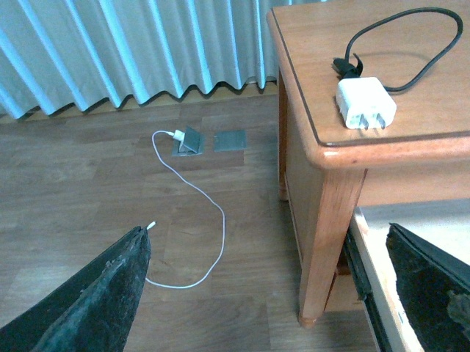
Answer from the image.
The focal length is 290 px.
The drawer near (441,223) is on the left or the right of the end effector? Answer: right
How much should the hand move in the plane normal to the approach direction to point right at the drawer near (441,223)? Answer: right by 0.279 m; down by 0.185 m
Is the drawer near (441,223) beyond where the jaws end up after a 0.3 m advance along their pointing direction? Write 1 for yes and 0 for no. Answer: 0
